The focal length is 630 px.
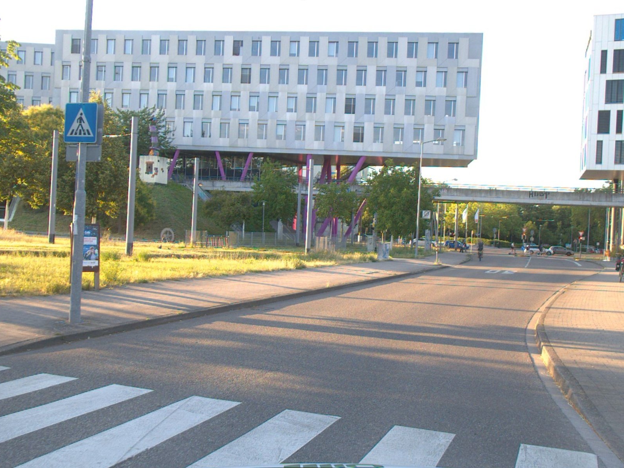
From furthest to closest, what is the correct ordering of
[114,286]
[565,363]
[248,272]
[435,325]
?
[248,272] > [114,286] > [435,325] > [565,363]

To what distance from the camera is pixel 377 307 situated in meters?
13.9

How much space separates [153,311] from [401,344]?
4558mm

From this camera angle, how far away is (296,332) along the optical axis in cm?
985

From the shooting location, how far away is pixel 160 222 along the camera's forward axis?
62.5 meters

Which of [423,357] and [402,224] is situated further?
[402,224]

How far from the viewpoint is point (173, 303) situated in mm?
12287

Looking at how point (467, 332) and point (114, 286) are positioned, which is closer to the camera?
point (467, 332)

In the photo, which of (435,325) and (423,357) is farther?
(435,325)

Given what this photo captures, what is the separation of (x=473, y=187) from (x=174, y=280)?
58.5 meters

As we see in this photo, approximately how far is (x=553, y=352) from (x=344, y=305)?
20.1ft

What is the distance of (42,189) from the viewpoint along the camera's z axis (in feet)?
158

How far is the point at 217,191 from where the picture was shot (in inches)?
2610

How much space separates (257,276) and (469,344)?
10.9 meters

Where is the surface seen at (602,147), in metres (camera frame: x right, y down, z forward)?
(35.02, -9.90, 76.47)

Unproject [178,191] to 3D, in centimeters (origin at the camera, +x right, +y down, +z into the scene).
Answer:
(-1574, -473, 7381)

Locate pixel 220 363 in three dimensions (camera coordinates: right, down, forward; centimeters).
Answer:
(-107, 144, 737)

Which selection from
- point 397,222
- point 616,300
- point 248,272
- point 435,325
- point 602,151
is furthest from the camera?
point 602,151

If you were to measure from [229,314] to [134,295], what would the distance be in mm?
2391

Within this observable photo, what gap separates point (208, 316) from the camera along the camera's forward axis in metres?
11.6

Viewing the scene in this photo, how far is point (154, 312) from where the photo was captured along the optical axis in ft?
35.5

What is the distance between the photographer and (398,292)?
59.3 ft

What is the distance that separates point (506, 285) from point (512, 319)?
384 inches
